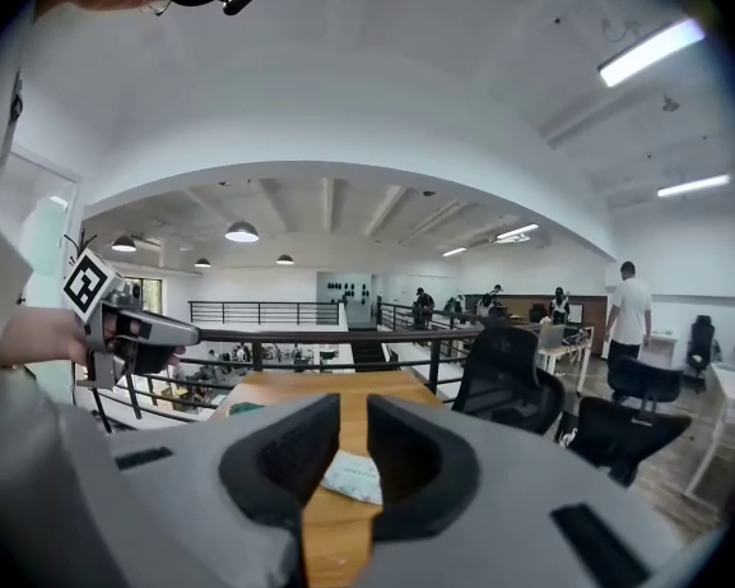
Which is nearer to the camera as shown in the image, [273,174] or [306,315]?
[273,174]

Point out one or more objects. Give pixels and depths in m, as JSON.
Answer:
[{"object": "wet wipes pack", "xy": [353, 476], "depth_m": 0.360}]

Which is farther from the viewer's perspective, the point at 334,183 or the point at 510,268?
the point at 510,268

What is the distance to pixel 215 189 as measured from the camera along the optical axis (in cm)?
294.3

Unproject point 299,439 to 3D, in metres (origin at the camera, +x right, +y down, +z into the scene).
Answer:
(-0.029, 0.063, 0.068)

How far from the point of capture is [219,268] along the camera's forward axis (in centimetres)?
524.7

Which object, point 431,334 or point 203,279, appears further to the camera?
point 203,279

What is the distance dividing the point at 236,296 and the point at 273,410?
6.759m

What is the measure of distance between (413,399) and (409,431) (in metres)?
0.903

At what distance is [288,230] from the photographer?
5.397 metres

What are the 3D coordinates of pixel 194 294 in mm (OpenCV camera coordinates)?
(-5746, -50, 4978)

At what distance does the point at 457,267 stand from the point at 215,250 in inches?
327.34

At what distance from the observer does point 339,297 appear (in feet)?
20.646

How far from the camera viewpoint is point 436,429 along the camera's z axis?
63 mm

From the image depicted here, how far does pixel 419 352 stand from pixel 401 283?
10.476ft

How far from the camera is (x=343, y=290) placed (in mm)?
6336

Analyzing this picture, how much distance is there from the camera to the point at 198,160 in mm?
904

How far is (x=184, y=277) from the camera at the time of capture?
4587mm
